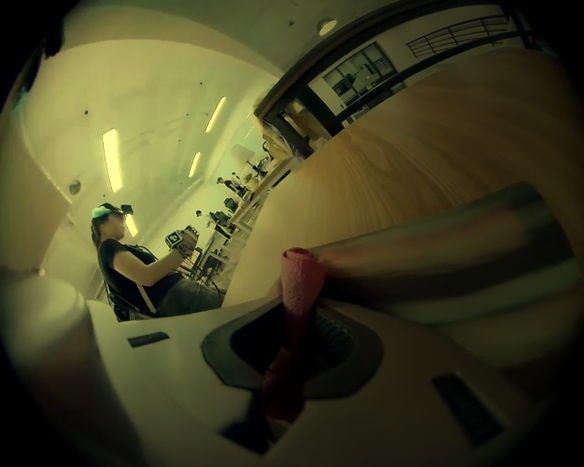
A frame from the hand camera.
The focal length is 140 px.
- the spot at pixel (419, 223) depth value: 8 cm.
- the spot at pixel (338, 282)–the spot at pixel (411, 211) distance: 9 cm.
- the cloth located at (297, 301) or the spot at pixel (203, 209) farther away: The spot at pixel (203, 209).
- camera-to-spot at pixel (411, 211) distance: 9 cm.
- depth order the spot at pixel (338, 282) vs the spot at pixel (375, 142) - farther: The spot at pixel (375, 142).
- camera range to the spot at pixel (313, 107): 39 cm.
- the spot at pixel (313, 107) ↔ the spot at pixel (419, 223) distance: 53 cm.
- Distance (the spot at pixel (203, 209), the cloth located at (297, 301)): 599 cm.
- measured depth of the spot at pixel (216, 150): 433 cm.
